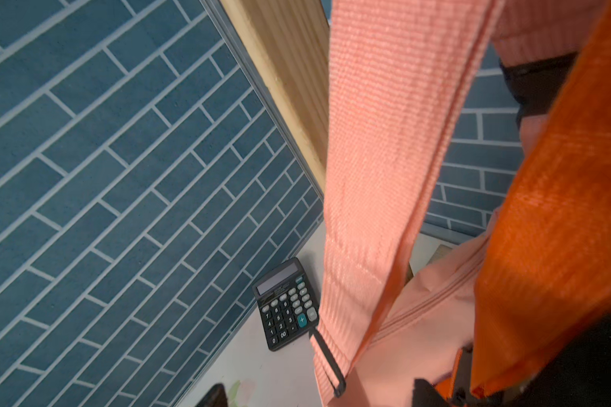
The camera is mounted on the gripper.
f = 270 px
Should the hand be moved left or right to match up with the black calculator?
Left.

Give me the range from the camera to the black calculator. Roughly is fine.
About 527 mm.

